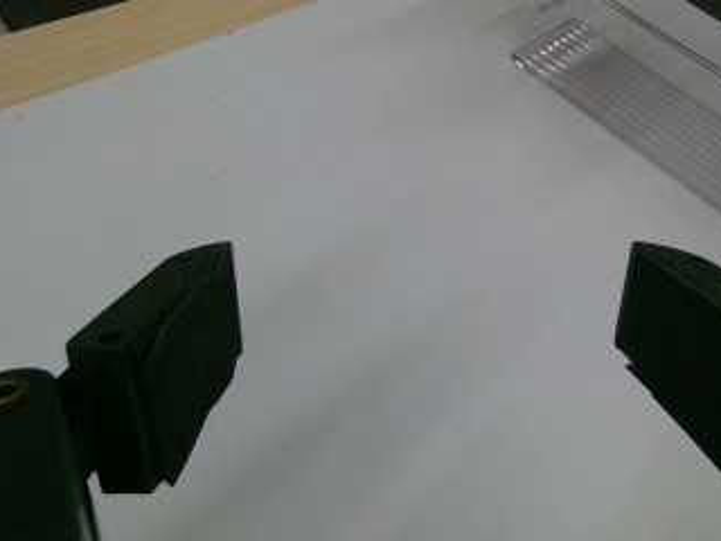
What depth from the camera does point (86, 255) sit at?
0.255m

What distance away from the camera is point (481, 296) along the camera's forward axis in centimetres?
26.1

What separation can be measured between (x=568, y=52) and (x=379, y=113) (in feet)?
0.579

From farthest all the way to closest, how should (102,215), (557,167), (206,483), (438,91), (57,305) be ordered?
(438,91) > (557,167) > (102,215) > (57,305) > (206,483)

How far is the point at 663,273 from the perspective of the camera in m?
0.083

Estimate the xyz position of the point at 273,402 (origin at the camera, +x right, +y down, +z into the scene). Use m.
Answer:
(-0.039, 0.060, 0.224)

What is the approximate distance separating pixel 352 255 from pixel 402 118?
0.115 m

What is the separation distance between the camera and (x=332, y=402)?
22.6 centimetres

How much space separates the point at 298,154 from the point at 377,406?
0.525 feet

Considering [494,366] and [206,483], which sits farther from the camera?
[494,366]

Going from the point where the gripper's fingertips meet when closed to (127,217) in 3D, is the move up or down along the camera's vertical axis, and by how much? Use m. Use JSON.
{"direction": "up", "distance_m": 0.030}

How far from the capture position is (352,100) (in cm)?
33.0

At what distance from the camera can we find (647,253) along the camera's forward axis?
0.088 metres

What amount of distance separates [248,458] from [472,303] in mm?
132

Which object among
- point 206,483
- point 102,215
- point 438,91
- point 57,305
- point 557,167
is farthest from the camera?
point 438,91

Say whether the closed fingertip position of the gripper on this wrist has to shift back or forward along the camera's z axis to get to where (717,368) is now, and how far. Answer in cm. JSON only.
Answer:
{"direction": "back", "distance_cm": 3.8}

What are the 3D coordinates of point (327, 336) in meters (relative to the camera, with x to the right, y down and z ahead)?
(-0.015, 0.033, 0.242)

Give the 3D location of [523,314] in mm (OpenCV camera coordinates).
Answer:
(88, 24, 257)

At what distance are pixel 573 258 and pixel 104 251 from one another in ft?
0.836

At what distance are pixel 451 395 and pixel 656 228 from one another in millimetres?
180

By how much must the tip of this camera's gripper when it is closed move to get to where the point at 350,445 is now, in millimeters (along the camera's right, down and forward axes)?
(-23, 75, 107)

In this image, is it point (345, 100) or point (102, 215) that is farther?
point (345, 100)

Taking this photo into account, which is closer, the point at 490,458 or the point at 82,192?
the point at 490,458

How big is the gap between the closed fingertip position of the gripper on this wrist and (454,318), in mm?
148

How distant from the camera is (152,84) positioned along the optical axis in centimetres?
32.1

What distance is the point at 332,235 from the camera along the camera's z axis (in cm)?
27.3

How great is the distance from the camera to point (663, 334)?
83mm
